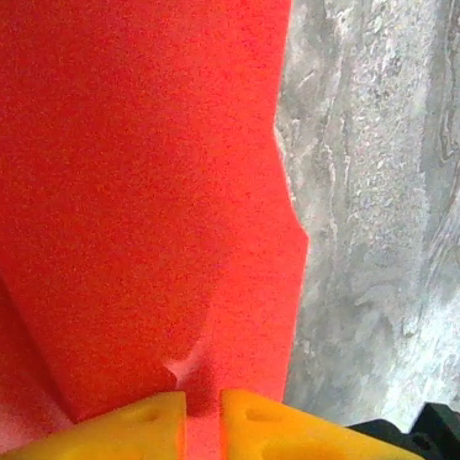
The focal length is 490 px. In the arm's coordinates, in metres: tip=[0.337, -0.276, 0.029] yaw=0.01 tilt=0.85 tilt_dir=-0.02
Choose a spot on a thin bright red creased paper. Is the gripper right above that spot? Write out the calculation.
Thin bright red creased paper: pixel (101, 185)
Spot straight below the gripper: (188, 409)
Offset right in the picture: about -0.014 m
Offset up in the picture: about 0.049 m
Picture right, in the arm's axes = (cos(yaw), sin(yaw)) = (cos(0.01), sin(0.01)) = (1.000, 0.010)
Picture up, in the arm's axes = (-sin(yaw), cos(yaw)) = (-0.010, 1.000)
Move = offset right * picture right + offset up * picture up = -0.014 * (1.000, 0.010) + 0.049 * (-0.010, 1.000) = (-0.014, 0.049) m
New position = tip + move = (0.337, -0.276) + (-0.014, 0.049) = (0.323, -0.227) m
Length of the move = sqrt((-0.014)^2 + 0.049^2) = 0.051 m
Lined up (within 0.02 m)? 0.051 >= 0.02, so no
